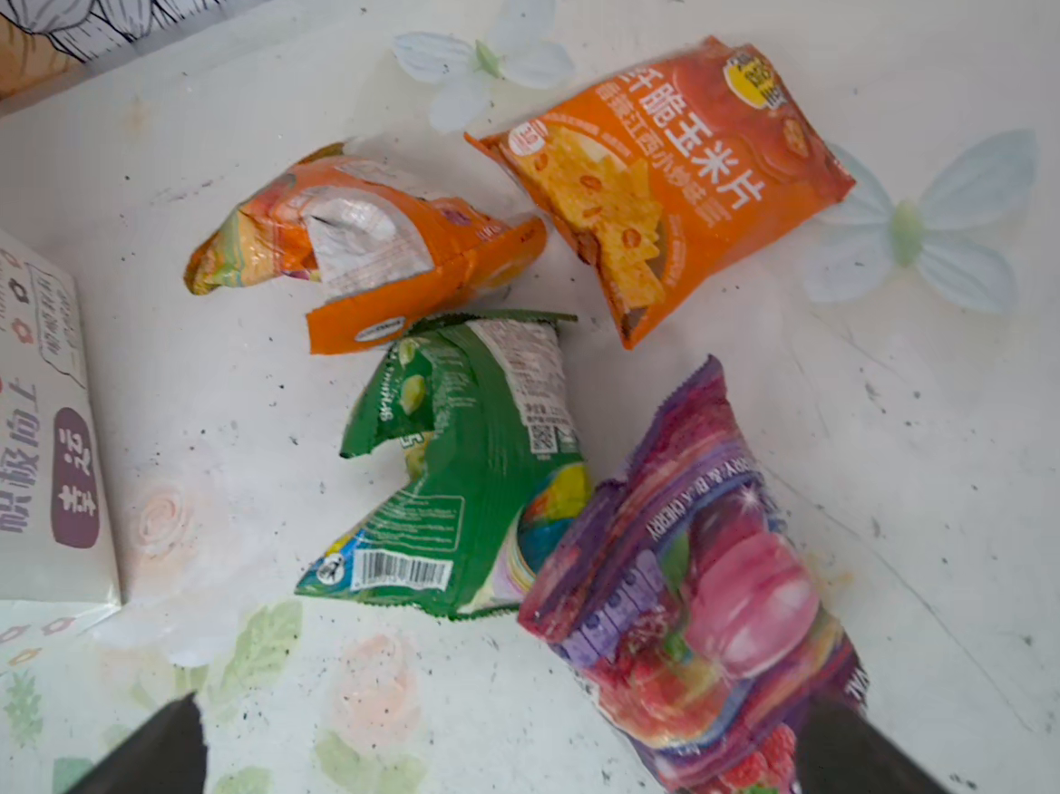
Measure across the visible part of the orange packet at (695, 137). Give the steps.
Actual size ≈ 11.6 cm
Edges: (562, 232), (780, 79)
Apparent size = √((780 - 562)² + (232 - 79)²) = 266 px
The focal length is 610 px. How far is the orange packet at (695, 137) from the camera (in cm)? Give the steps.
Depth = focal length · actual size / apparent size = 610 · 11.6 / 266 = 26.6 cm
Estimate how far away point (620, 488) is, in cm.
19.9
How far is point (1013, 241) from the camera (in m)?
0.266
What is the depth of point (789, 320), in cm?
28.0
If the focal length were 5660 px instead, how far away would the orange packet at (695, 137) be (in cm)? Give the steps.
Depth = focal length · actual size / apparent size = 5660 · 11.6 / 266 = 246.8 cm
